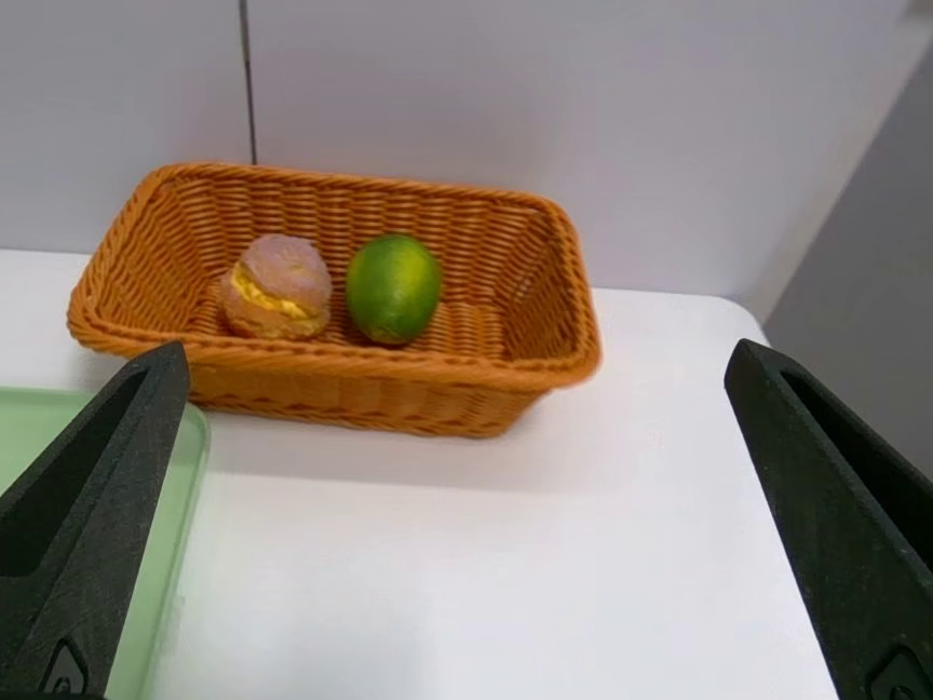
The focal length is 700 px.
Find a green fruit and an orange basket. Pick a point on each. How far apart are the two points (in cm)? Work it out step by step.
Green fruit: pixel (395, 271), depth ≈ 44.4 cm
Orange basket: pixel (535, 311), depth ≈ 46.7 cm
Difference across the image ≈ 9.5 cm
Depth difference = 46.7 − 44.4 = 2.3 cm
Total distance = √(difference across the image² + depth difference²) = √(9.5² + 2.3²) = 9.8 cm
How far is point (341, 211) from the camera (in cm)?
50.1
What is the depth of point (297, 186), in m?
0.493
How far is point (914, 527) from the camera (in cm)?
8.2
